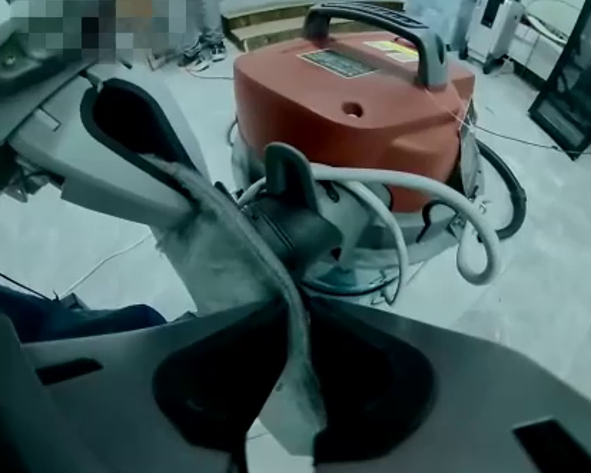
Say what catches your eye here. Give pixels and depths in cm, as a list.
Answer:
- white hose (467, 233): 14.0 cm

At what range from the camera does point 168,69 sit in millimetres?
1071

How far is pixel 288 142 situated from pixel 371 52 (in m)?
0.134

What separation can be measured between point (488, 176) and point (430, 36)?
2.615 ft

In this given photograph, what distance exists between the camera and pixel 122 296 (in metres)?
0.511

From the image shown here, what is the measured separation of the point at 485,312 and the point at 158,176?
69.3 cm

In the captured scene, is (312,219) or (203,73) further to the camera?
(203,73)

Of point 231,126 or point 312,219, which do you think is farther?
point 231,126

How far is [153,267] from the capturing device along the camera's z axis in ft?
1.776

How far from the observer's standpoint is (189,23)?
30.41 inches

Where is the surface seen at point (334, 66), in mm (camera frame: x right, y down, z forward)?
(30, -128, 130)

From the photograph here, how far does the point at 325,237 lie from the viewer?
135mm

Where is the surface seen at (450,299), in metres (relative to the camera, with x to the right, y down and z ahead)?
(0.376, 0.169, 0.468)

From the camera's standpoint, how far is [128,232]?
584mm

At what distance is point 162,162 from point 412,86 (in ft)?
0.570

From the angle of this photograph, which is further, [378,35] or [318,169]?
[378,35]

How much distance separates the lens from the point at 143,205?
0.303ft

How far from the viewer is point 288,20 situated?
1.128 meters
